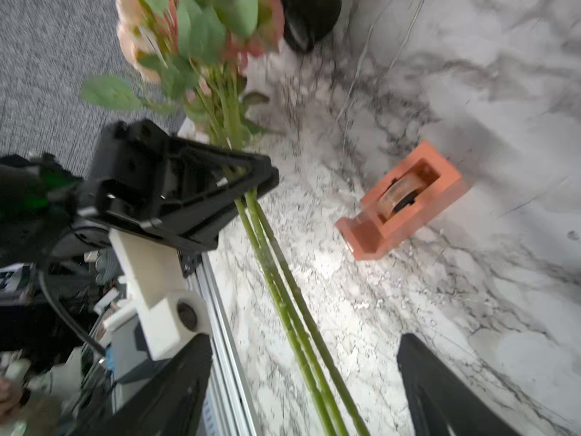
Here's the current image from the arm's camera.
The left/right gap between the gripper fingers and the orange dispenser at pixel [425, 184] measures 4.1 inches to the right.
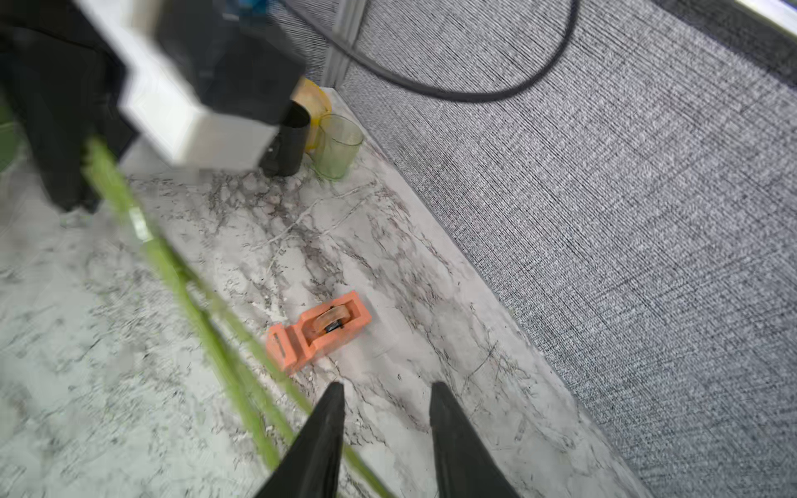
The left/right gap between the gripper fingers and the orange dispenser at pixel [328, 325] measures 2.9 inches to the left.
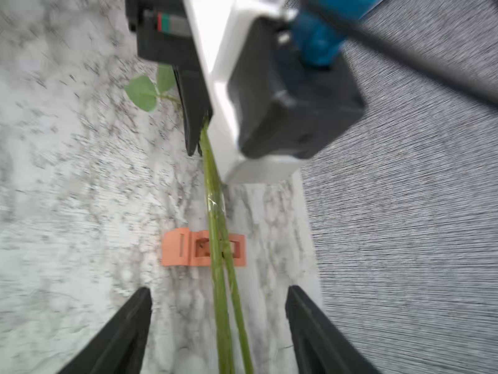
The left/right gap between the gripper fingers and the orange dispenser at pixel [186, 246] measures 1.9 inches to the left.
